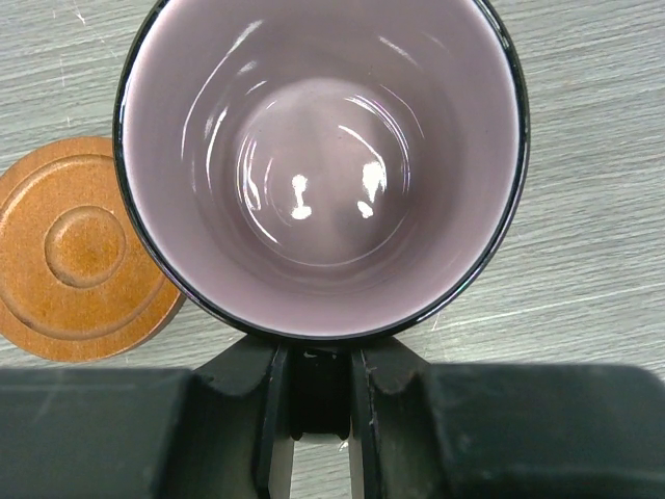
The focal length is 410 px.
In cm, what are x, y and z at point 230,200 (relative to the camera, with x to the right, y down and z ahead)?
(-3.1, -1.7, 13.0)

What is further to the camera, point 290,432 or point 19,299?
point 19,299

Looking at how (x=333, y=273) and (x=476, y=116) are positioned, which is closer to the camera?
(x=476, y=116)

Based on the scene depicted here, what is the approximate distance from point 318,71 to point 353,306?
0.078m

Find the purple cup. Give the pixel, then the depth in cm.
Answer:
[323,167], 14.3 cm

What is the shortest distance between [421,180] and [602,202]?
0.127 metres

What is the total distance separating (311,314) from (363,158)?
0.211ft

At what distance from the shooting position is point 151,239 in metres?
0.091

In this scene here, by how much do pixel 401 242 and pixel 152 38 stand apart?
8.7 centimetres

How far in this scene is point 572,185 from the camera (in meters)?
0.201

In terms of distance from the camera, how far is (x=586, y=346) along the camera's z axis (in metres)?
0.193

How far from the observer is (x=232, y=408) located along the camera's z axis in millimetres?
47

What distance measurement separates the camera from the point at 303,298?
0.115 metres

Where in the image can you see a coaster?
[78, 251]

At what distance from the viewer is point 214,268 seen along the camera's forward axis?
4.19 inches

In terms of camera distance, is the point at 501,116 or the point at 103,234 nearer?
the point at 501,116

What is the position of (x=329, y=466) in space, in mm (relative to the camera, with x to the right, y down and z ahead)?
(1, 99, 190)

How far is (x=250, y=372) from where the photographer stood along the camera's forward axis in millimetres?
76

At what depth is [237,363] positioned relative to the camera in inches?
3.26
